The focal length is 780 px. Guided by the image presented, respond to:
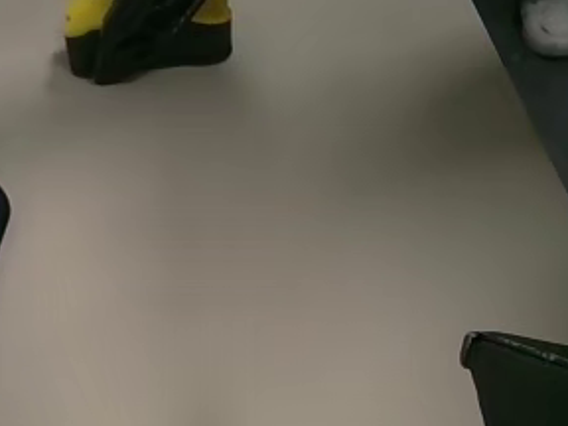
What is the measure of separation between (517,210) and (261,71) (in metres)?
0.109

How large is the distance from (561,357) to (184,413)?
0.128 metres

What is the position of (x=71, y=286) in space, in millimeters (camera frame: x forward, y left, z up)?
(228, 64, -22)

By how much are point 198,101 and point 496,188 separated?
108 mm

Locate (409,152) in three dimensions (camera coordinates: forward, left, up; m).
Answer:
(0.274, -0.041, 0.019)

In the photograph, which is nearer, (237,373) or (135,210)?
(237,373)

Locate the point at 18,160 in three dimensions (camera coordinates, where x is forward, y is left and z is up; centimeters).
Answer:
(27.0, 9.4, 1.9)

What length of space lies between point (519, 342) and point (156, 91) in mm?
226

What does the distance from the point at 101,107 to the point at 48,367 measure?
0.398ft

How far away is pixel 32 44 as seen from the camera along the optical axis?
1.074 feet

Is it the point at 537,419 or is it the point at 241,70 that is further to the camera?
the point at 241,70

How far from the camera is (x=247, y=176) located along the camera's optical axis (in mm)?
264

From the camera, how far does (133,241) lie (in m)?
0.242

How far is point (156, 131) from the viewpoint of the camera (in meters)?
0.282

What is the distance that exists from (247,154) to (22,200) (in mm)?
78

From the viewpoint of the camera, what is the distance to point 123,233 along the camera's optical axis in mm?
244

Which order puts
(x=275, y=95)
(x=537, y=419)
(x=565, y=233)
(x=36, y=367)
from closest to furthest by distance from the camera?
1. (x=537, y=419)
2. (x=36, y=367)
3. (x=565, y=233)
4. (x=275, y=95)

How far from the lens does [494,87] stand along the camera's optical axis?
301 millimetres

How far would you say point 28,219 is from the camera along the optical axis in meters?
0.248

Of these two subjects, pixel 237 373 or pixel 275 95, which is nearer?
pixel 237 373

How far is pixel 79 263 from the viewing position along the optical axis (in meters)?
0.235

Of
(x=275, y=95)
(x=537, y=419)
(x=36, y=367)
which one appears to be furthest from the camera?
(x=275, y=95)

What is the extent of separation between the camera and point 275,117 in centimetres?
28.6
